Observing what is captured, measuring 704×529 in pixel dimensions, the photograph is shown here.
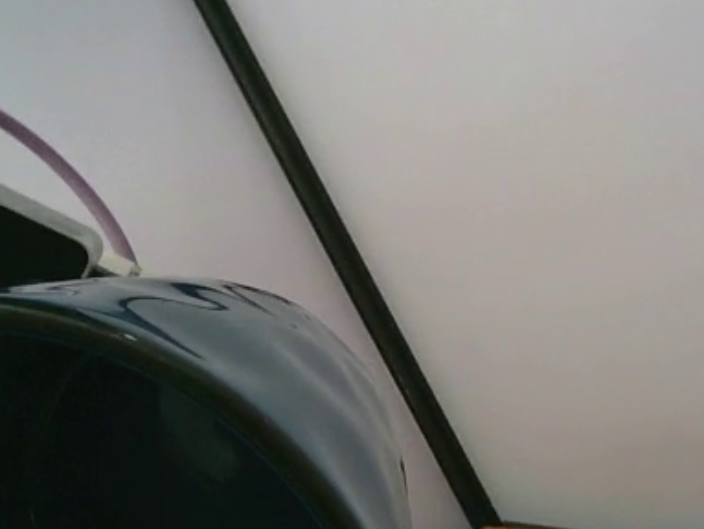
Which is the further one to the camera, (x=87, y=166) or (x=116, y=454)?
(x=87, y=166)

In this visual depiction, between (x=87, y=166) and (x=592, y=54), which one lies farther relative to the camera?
(x=87, y=166)

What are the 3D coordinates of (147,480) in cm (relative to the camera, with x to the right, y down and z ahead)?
(-4.2, 4.5, 14.8)

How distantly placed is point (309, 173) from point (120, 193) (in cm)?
22.8

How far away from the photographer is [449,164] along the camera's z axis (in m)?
0.682

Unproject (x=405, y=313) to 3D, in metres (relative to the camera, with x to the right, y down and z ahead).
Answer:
(0.065, 0.060, 0.870)

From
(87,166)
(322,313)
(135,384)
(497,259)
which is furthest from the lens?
(322,313)

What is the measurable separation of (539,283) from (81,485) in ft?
1.781

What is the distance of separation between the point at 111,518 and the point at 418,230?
64.6 centimetres

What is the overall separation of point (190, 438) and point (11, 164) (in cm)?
75.3

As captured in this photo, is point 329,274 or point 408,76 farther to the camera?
point 329,274

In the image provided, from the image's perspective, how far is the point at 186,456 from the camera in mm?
148

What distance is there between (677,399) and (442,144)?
0.308m

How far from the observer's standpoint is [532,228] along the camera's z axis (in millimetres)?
619

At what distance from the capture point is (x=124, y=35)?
891mm

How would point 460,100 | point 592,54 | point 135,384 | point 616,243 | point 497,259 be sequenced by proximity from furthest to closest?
point 497,259
point 460,100
point 616,243
point 592,54
point 135,384

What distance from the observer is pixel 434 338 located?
0.836 m

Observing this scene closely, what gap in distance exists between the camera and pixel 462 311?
0.763 m

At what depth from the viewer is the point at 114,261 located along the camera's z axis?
234 mm

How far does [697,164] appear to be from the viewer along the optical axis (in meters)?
0.462

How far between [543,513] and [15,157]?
27.80 inches

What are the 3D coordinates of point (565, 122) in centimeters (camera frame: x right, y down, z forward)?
(16.0, -10.6, 54.1)

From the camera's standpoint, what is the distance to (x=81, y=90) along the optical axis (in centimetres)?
85.4
